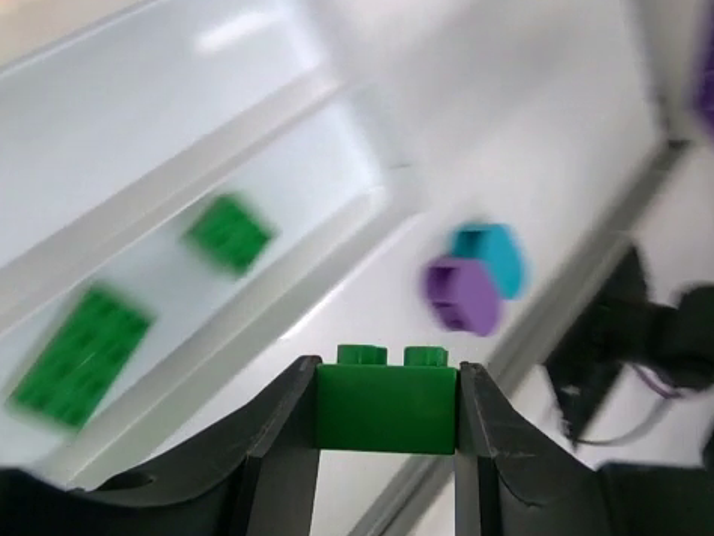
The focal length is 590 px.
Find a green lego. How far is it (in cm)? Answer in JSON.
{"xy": [88, 354], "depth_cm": 26.1}
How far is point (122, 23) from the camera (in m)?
0.260
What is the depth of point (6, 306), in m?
0.245
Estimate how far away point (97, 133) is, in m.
0.260
